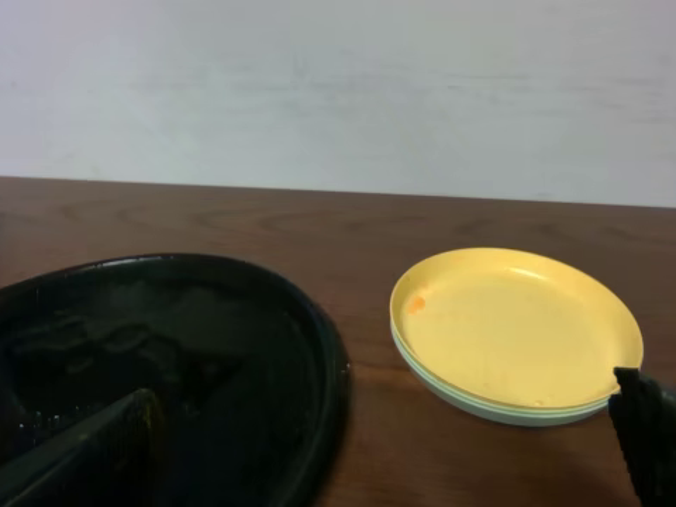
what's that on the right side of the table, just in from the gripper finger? it's a small stack of round plates with a yellow one on top.
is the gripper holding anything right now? no, there's nothing held between its fingers.
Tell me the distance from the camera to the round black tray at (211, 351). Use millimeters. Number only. 365
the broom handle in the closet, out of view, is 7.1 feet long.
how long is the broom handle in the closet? the broom handle is 7.1 feet long.
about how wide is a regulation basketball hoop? a regulation basketball hoop is 18 inches across, or about 46 cm.
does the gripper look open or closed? it looks open, with its two fingers far apart.
